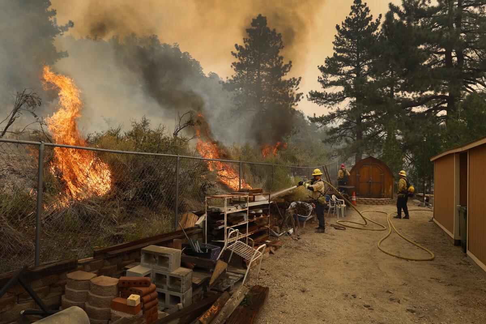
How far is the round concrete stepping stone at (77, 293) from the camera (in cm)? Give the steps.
Edge pixels: (64, 292), (87, 296)
Physical size: about 27.3 cm
Size in the image = sqrt((87 - 64)^2 + (296 - 292)^2) = 23 px
Focal length: about 280 px
Depth = focal length * physical size / size in the image = 280 * 27.3 / 23 = 332.3 cm
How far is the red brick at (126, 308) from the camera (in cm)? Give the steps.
Edge pixels: (111, 302), (141, 309)
Physical size: about 34.2 cm
Size in the image = sqrt((141 - 111)^2 + (309 - 302)^2) = 31 px
Depth = focal length * physical size / size in the image = 280 * 34.2 / 31 = 308.9 cm
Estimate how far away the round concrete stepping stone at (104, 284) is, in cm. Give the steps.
Edge pixels: (89, 286), (117, 286)
Physical size: about 32.5 cm
Size in the image = 117 - 89 = 28 px
Depth = focal length * physical size / size in the image = 280 * 32.5 / 28 = 325.0 cm
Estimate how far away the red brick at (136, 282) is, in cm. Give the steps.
Edge pixels: (118, 282), (151, 282)
Physical size: about 39.7 cm
Size in the image = 151 - 118 = 33 px
Depth = focal length * physical size / size in the image = 280 * 39.7 / 33 = 336.8 cm
